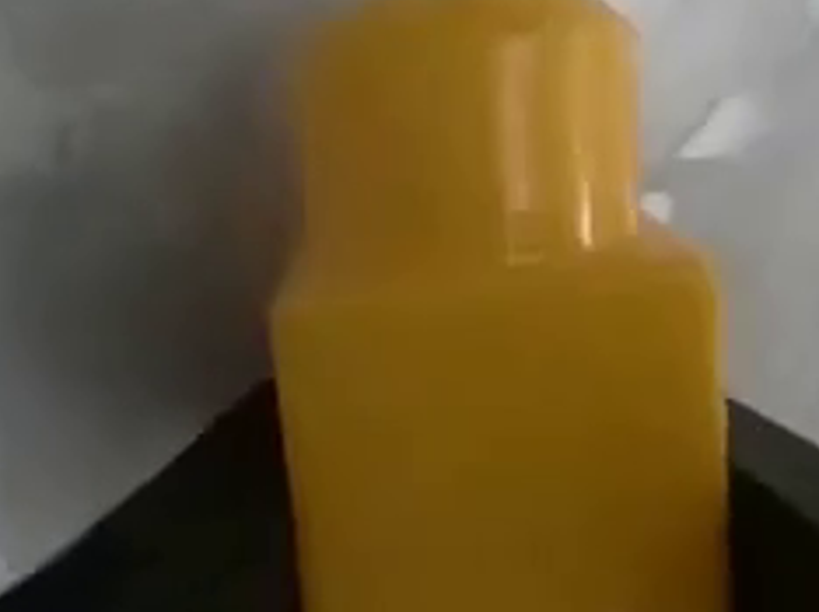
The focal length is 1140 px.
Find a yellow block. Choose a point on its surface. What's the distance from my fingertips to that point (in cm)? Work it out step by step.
Where the fingertips would meet: pixel (477, 442), depth ≈ 10.9 cm
Yellow block: pixel (502, 463), depth ≈ 8.1 cm
Ahead = object depth − fingertip depth = 8.1 − 10.9 = -2.8 cm
Right of the fingertips ≈ -0.1 cm
Down from the fingertips ≈ -0.3 cm
Total distance = √(ahead² + right² + down²) = √((-2.8)² + (-0.1)² + (-0.3)²) = 2.8 cm
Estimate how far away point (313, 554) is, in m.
0.082
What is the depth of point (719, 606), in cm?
8.4
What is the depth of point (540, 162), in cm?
8.4
